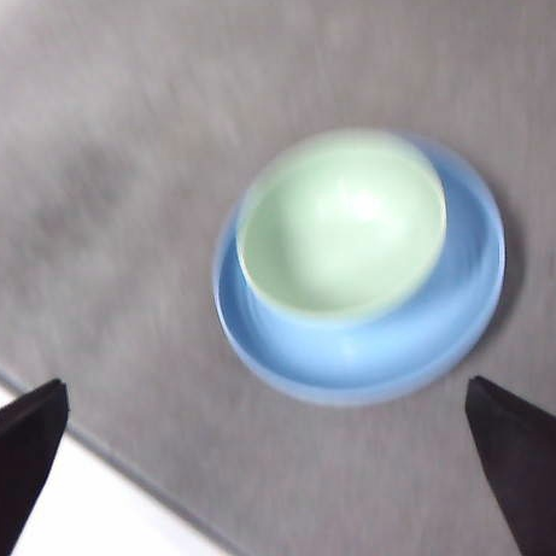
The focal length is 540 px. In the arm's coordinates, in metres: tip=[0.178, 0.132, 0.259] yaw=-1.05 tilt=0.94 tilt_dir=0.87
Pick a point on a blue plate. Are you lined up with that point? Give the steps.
Blue plate: pixel (381, 360)
Going straight down, the gripper lands at: (440, 494)
Gap right in the image: about -0.024 m
Gap up in the image: about 0.081 m
Image right, in the arm's axes = (cos(yaw), sin(yaw)) = (cos(-1.05), sin(-1.05)) = (0.498, -0.867)
Image up, in the arm's axes = (-sin(yaw), cos(yaw)) = (0.867, 0.498)
Move = gap right * image right + gap up * image up = -0.024 * (0.498, -0.867) + 0.081 * (0.867, 0.498) = (0.058, 0.061) m
Target = tip + move = (0.178, 0.132) + (0.058, 0.061) = (0.236, 0.193) m
Distance to move = sqrt(0.058^2 + 0.061^2) = 0.084 m
Lined up (within 0.02 m)? 0.084 >= 0.02, so no
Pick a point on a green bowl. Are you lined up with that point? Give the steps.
Green bowl: pixel (344, 221)
Going straight down, the gripper lands at: (440, 494)
Gap right in the image: about -0.039 m
Gap up in the image: about 0.184 m
Image right, in the arm's axes = (cos(yaw), sin(yaw)) = (cos(-1.05), sin(-1.05)) = (0.498, -0.867)
Image up, in the arm's axes = (-sin(yaw), cos(yaw)) = (0.867, 0.498)
Move = gap right * image right + gap up * image up = -0.039 * (0.498, -0.867) + 0.184 * (0.867, 0.498) = (0.140, 0.125) m
Target = tip + move = (0.178, 0.132) + (0.140, 0.125) = (0.318, 0.257) m
Distance to move = sqrt(0.140^2 + 0.125^2) = 0.188 m
Lined up (within 0.02 m)? 0.188 >= 0.02, so no
